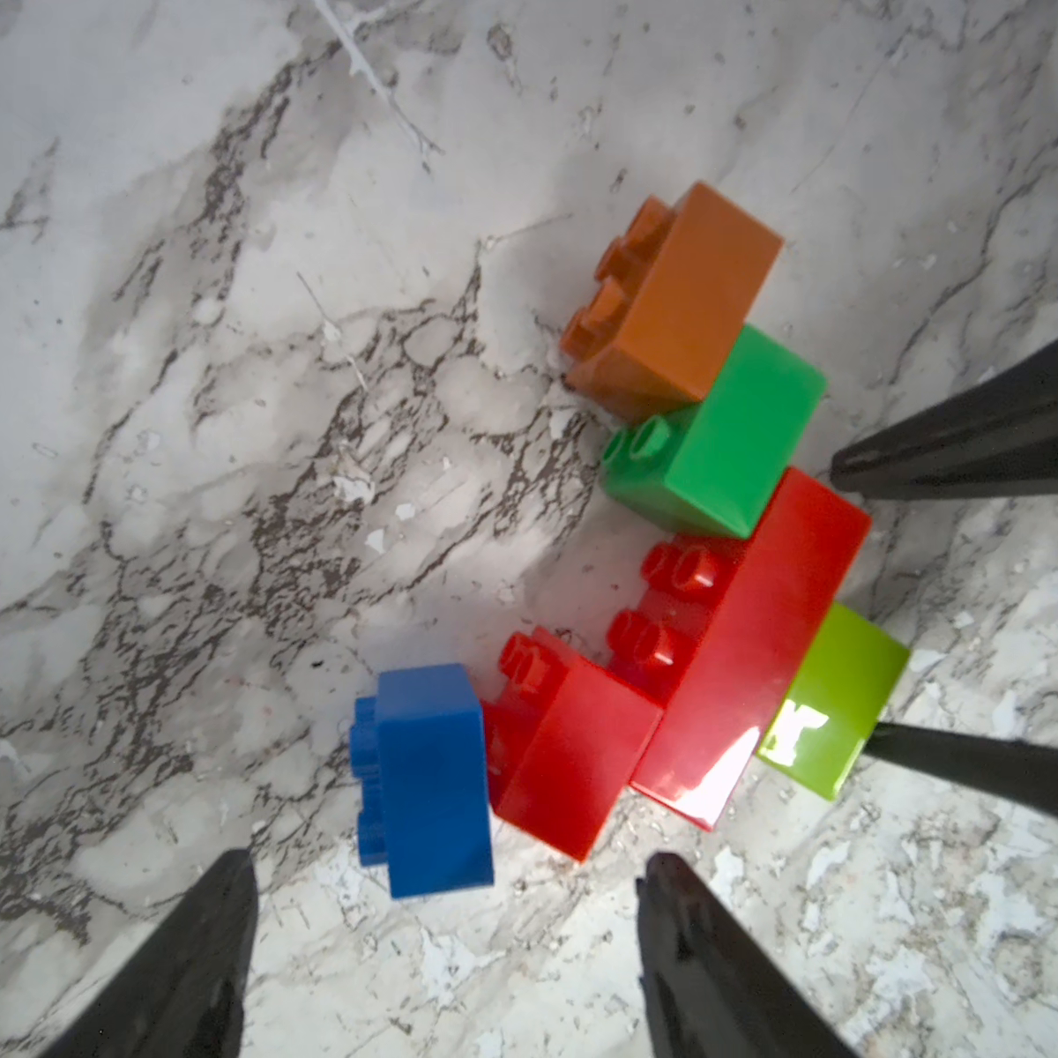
Measure the lime green brick at pixel (x=851, y=670) for me, longest side. No need to be exact. Reply in plain English. I'd say 34 millimeters.
